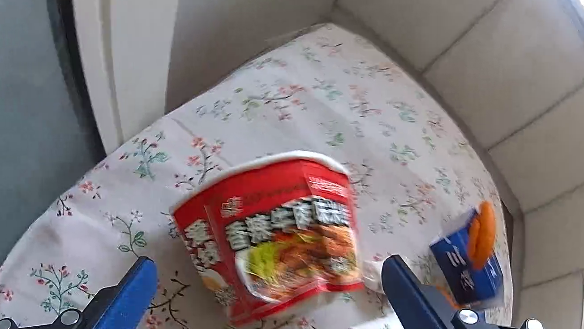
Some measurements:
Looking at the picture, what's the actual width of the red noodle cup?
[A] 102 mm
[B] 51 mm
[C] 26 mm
A
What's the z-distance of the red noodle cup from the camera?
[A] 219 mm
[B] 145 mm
B
